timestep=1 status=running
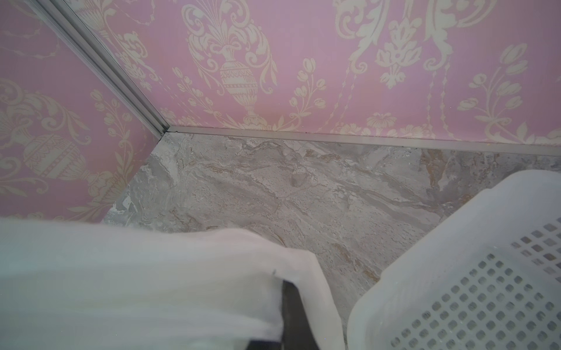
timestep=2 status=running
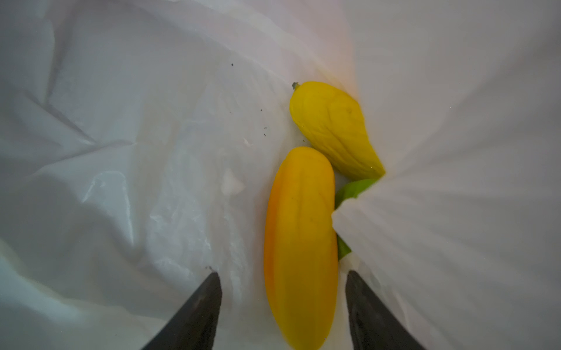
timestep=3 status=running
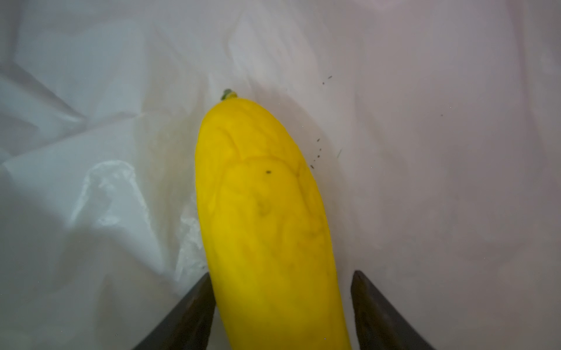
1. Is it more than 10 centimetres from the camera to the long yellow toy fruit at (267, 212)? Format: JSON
{"value": false}
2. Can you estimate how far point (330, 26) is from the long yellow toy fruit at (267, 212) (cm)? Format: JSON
{"value_cm": 11.3}
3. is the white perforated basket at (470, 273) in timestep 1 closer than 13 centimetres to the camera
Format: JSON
{"value": false}
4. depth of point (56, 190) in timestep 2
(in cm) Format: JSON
{"value_cm": 12.9}
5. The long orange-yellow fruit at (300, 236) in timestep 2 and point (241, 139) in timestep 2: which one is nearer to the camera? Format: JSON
{"value": "long orange-yellow fruit at (300, 236) in timestep 2"}
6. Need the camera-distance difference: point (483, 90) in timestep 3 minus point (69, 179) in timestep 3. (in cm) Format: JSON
{"value_cm": 4.4}
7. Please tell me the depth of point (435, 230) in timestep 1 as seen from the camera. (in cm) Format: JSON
{"value_cm": 19.1}
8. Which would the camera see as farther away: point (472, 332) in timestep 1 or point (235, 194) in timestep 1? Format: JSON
{"value": "point (235, 194) in timestep 1"}
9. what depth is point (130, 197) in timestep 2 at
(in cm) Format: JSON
{"value_cm": 14.1}
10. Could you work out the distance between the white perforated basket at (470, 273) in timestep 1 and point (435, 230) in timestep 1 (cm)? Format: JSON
{"value_cm": 12.5}
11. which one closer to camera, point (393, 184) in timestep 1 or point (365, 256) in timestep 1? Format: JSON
{"value": "point (365, 256) in timestep 1"}
